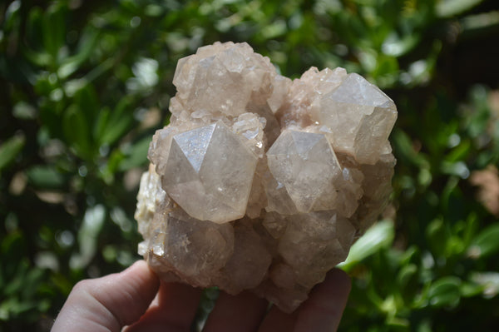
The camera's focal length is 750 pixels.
i need the depth for the green leaf seen at (88, 236)
Measure in millimetres.
551
i need the depth for the surface at (96, 123)
Measure in millimetres.
563
i need the depth for the surface at (428, 37)
Measure in millimetres.
669
